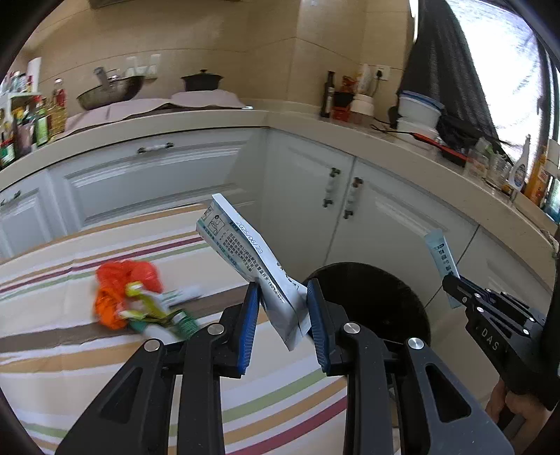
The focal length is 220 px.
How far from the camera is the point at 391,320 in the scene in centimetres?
41.4

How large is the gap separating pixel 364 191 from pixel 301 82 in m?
0.61

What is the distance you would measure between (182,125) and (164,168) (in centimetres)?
15.1

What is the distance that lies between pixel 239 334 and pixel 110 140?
667 millimetres

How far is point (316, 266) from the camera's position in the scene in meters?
0.74

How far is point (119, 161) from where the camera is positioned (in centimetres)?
48.2

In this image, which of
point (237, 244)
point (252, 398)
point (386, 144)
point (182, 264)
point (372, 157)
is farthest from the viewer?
point (372, 157)

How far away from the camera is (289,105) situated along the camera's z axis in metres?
0.79

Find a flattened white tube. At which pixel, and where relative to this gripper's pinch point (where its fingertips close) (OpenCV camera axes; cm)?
(245, 252), offset (-2.0, -2.5, -1.6)

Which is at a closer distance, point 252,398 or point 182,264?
point 252,398

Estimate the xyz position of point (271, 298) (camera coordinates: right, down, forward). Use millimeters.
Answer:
(-7, 35, 113)

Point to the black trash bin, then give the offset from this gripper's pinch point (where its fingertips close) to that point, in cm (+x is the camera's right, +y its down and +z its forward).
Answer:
(378,298), offset (21.5, 10.7, 30.4)

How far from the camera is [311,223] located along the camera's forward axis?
0.70 meters

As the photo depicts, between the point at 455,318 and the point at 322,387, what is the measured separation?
41.2cm

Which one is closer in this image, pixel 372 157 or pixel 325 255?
pixel 372 157

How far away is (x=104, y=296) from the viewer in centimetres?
17.1

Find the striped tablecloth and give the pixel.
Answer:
(70, 368)

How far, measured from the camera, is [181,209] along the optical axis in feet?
1.33

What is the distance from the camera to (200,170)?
0.68 metres

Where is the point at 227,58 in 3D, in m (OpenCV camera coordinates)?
(-0.318, -1.003, 0.885)
